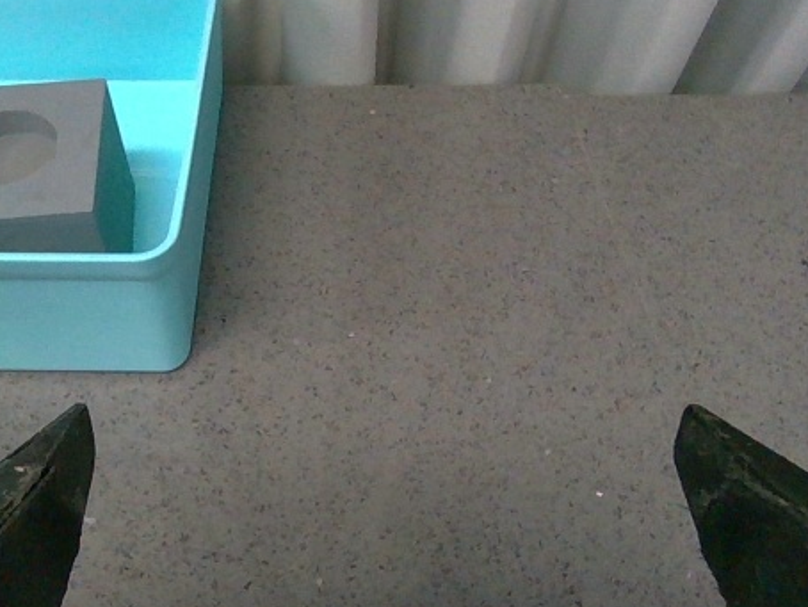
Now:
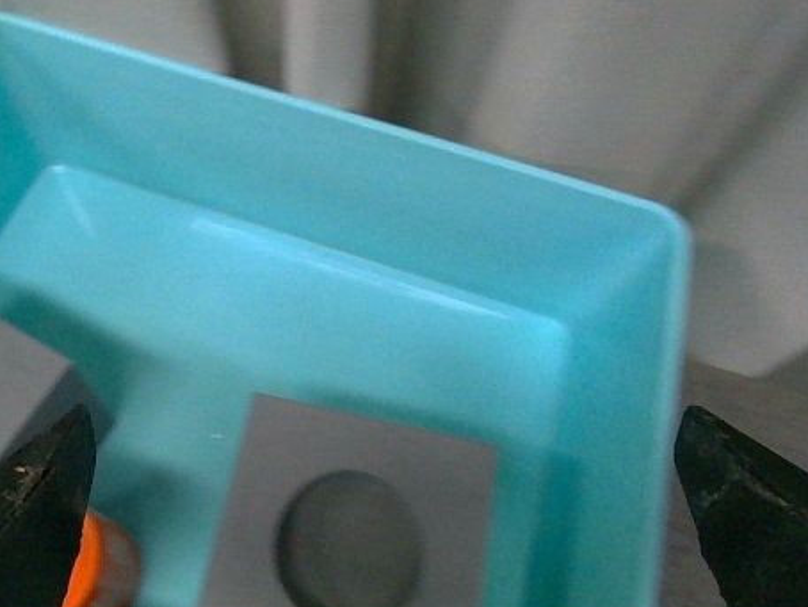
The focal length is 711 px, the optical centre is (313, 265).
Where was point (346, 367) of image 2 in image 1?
hidden
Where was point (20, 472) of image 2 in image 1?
on the gripper
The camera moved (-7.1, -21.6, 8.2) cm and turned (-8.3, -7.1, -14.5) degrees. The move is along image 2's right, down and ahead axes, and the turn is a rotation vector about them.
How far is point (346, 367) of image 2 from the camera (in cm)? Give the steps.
Match in image 1: hidden, so can't triangulate
Depth by eye ≈ 34.9 cm
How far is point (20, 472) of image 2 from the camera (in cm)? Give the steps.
Match in image 1: it moves with the camera, so can't triangulate
Depth by eye ≈ 8.2 cm
